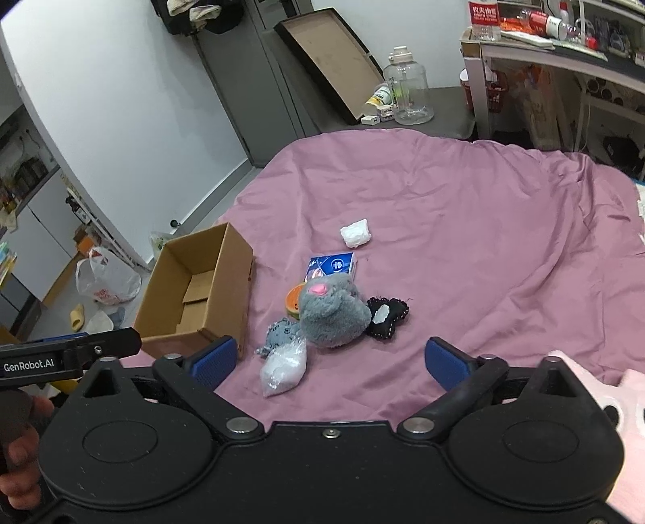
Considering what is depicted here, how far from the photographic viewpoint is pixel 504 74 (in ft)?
2.228

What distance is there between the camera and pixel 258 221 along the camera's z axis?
596 mm

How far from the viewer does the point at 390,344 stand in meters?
0.338

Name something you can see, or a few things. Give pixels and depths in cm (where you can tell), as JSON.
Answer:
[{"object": "black heart cushion", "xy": [387, 317], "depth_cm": 34.3}, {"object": "pink plush", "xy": [621, 399]}, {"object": "grey plush ball", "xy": [333, 315], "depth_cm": 31.6}, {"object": "small blue-grey plush", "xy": [280, 333], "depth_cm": 38.9}, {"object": "empty cardboard box", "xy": [198, 290], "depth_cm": 50.9}]

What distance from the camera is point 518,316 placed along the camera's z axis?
0.956ft

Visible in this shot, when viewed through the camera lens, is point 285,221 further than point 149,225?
No

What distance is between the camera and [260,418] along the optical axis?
0.329m

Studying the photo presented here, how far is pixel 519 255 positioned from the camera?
35.7cm

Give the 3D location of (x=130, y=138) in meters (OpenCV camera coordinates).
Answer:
(-0.959, -0.607, 1.103)

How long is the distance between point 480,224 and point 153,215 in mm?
1478

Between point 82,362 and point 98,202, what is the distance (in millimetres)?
1376

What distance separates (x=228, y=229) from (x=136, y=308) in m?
1.181

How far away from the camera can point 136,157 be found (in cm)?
116.6

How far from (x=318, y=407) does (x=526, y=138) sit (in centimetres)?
106.5

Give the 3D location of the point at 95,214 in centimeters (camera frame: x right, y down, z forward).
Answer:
(-119.5, -26.0, 116.2)

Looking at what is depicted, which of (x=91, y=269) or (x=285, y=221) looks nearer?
(x=285, y=221)

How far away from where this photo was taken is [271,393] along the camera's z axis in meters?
0.342

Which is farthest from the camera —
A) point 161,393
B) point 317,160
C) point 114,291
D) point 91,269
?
point 114,291
